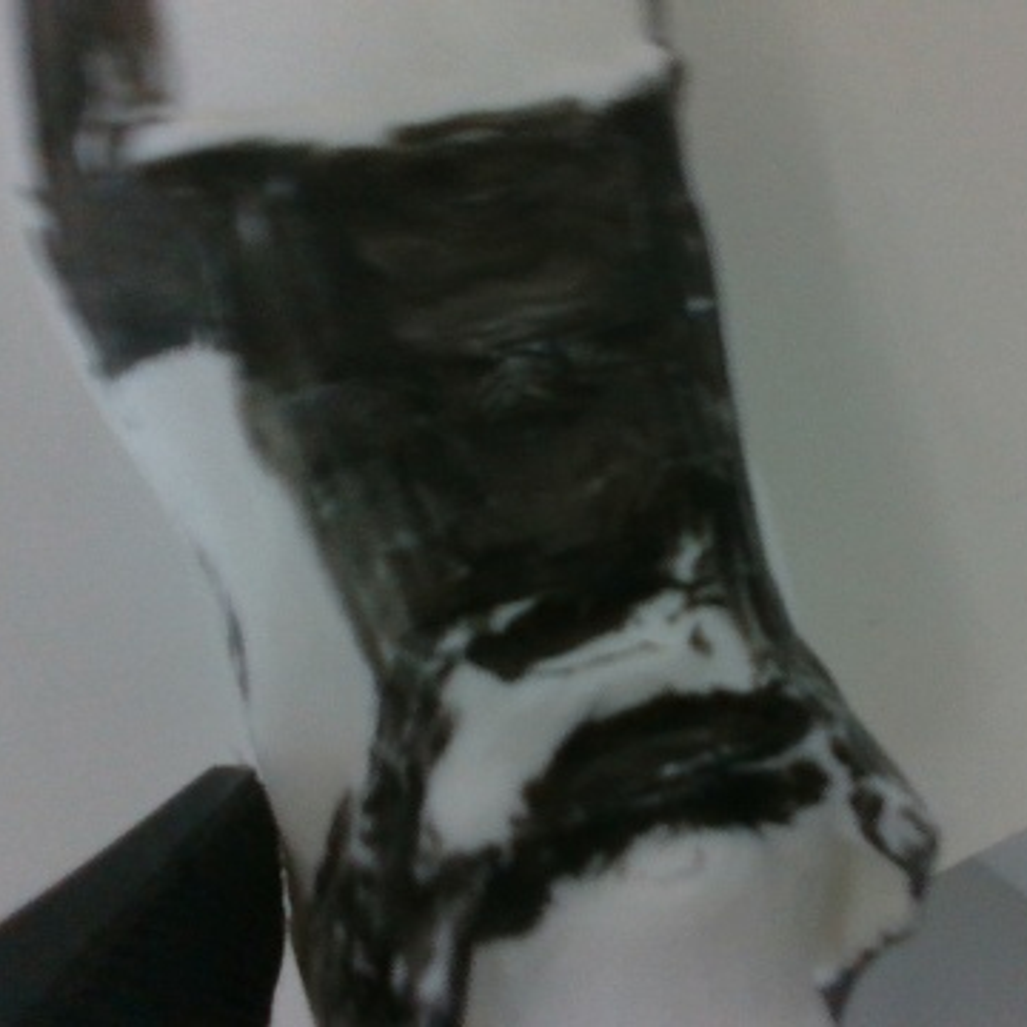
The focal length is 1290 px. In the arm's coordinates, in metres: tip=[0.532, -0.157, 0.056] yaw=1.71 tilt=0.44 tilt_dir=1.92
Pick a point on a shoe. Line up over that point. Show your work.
Shoe: pixel (500, 514)
Spot straight below the gripper: (685, 854)
Error right in the image ≈ -0.021 m
Error up in the image ≈ 0.038 m
Image right, in the arm's axes = (cos(yaw), sin(yaw)) = (cos(1.71), sin(1.71)) = (-0.139, 0.990)
Image up, in the arm's axes = (-sin(yaw), cos(yaw)) = (-0.990, -0.139)
Move = error right * image right + error up * image up = -0.021 * (-0.139, 0.990) + 0.038 * (-0.990, -0.139) = (-0.035, -0.026) m
Target = tip + move = (0.532, -0.157) + (-0.035, -0.026) = (0.497, -0.183) m
Length of the move = sqrt((-0.035)^2 + (-0.026)^2) = 0.044 m
Lined up already (within 0.02 m)? 0.044 >= 0.02, so no
